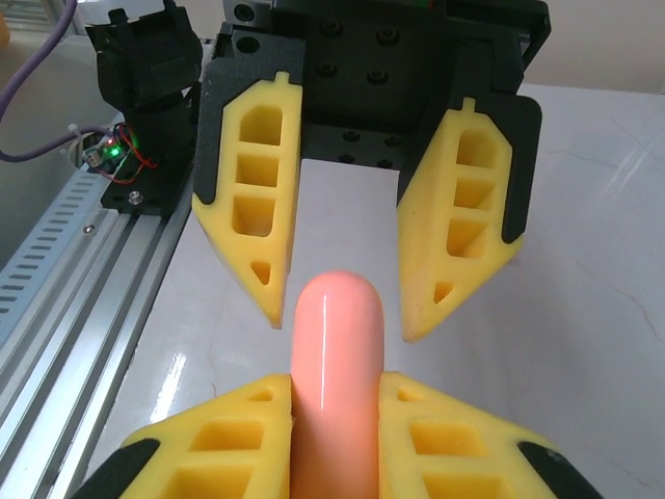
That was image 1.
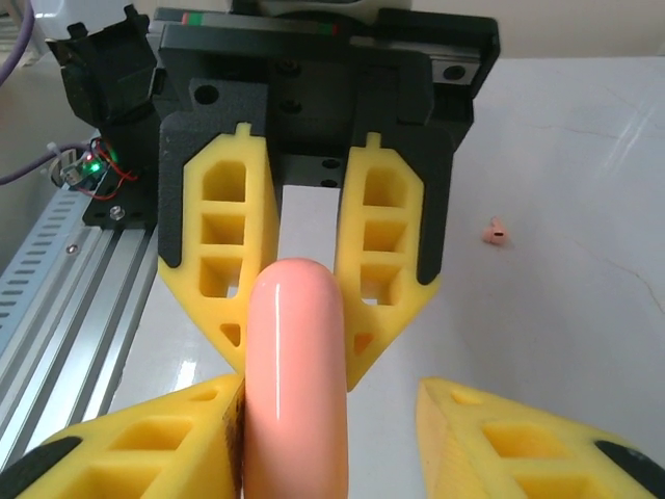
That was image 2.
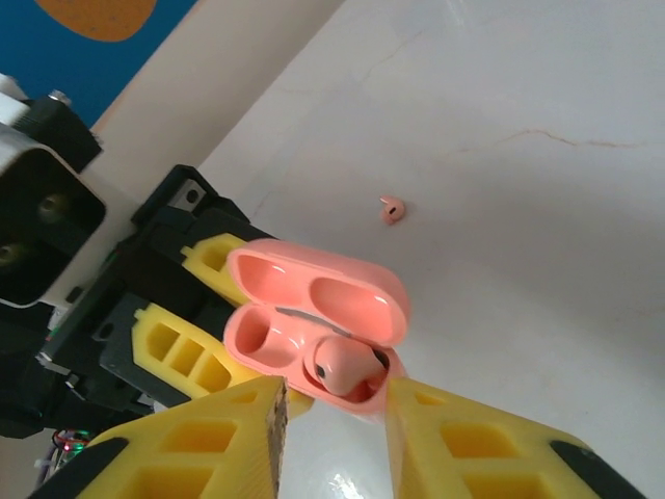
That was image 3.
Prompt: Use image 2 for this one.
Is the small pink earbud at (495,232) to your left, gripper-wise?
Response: No.

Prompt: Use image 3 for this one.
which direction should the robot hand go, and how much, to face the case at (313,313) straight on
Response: 0.3 inches left; 0.1 inches up.

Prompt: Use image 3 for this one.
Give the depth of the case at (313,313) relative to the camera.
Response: 4.7 inches.

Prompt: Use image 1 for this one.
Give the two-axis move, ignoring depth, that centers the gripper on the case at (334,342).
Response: 0.0 inches left; 0.7 inches up.

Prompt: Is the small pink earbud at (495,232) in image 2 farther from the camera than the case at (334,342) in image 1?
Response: Yes.

